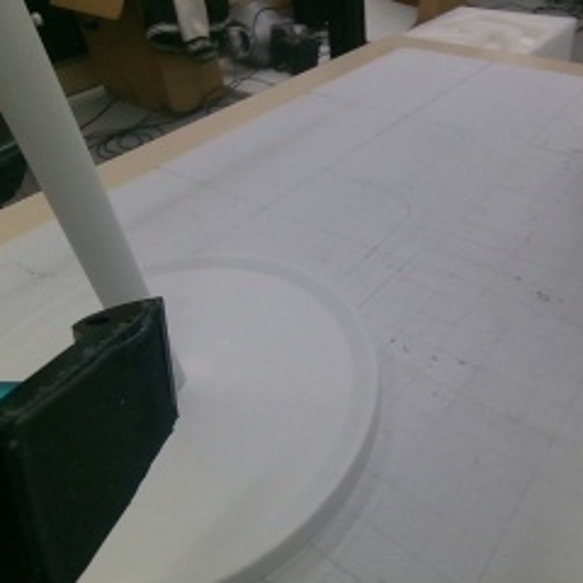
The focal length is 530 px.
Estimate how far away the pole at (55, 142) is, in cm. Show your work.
Real size: about 1.9 cm
Edge pixels: (25, 158), (79, 130)
Size in the image = sqrt((79 - 25)^2 + (158 - 130)^2) = 61 px
Depth = focal length * real size / size in the image = 530 * 1.9 / 61 = 16.5 cm
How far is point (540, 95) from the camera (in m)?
0.556
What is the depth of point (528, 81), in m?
0.591
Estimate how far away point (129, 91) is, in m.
2.186
